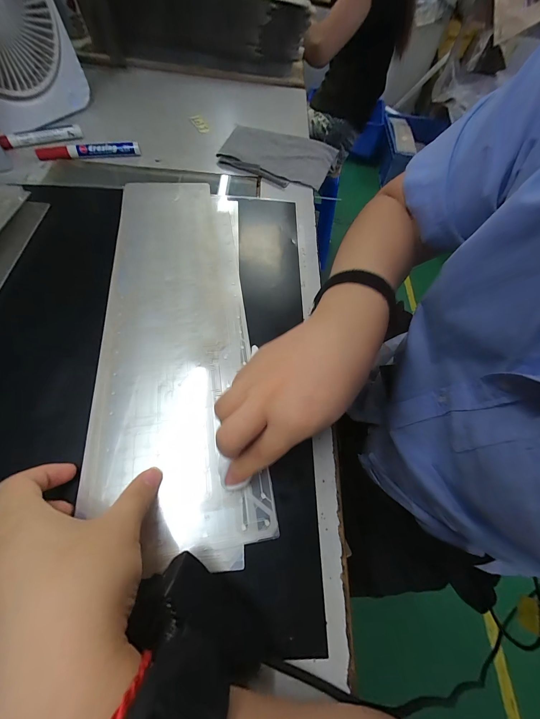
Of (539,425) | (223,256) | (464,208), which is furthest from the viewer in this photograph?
(223,256)

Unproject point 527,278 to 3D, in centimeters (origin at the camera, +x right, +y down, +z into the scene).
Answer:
(18.5, -5.8, 20.4)

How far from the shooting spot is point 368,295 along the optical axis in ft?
0.738

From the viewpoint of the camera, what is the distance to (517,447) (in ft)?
0.670

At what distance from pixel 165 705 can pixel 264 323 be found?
0.493 m

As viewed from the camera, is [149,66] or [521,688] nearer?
[521,688]

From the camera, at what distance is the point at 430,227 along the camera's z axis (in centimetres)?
29.3

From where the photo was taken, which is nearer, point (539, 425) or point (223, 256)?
point (539, 425)

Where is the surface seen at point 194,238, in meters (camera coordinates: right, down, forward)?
(-0.098, -0.156, 0.365)

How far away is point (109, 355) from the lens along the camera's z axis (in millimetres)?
268

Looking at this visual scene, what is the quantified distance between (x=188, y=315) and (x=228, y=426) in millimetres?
156

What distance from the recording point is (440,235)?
29.3cm

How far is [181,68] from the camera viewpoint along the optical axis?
0.623 m

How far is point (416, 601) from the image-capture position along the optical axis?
0.416 metres

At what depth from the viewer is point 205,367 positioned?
0.269 m

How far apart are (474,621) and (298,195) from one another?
65.2 centimetres

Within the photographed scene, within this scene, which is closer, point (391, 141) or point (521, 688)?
point (521, 688)

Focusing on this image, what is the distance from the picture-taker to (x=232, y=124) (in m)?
0.646

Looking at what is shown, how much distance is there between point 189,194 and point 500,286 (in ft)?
1.271

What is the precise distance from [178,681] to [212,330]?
0.240 metres

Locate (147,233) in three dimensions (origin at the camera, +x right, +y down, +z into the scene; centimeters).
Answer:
(-15.4, -15.8, 35.6)

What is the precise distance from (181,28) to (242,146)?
0.350 m

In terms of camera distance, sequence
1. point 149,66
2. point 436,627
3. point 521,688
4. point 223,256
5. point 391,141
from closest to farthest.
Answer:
point 223,256 → point 436,627 → point 521,688 → point 149,66 → point 391,141
